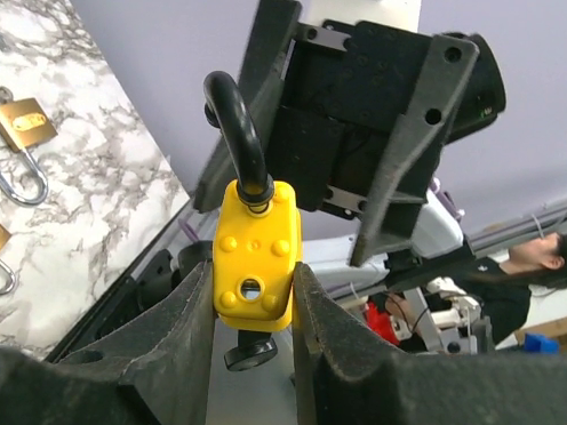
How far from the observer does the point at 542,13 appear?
0.638 m

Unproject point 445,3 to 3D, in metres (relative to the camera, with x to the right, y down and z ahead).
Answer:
(0.233, -0.301, 0.650)

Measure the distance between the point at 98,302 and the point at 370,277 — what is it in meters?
0.331

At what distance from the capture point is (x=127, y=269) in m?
0.585

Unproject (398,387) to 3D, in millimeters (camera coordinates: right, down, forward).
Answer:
(8, 13, 32)

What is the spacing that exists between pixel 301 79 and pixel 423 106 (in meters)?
0.073

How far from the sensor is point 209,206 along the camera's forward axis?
17.6cm

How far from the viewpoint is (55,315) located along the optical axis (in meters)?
0.457

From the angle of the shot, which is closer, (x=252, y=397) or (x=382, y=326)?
(x=252, y=397)

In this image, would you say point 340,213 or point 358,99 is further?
point 340,213

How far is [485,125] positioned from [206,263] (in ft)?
0.837

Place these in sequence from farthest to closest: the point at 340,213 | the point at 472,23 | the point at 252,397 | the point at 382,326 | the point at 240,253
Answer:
the point at 382,326, the point at 252,397, the point at 472,23, the point at 340,213, the point at 240,253

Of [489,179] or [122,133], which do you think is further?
[489,179]

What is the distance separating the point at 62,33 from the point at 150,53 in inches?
5.52

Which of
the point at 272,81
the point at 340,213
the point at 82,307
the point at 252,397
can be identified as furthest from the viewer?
the point at 252,397

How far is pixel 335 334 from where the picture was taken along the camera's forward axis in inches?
3.43

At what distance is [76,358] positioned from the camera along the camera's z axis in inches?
2.84

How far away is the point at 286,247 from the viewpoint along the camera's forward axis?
0.135 metres

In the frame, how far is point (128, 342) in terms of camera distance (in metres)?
0.082

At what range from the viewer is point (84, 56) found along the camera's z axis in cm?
67.5

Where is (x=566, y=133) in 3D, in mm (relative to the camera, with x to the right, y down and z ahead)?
(440, -124, 702)

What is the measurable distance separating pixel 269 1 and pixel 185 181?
2.116ft

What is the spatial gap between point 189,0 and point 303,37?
0.547 meters
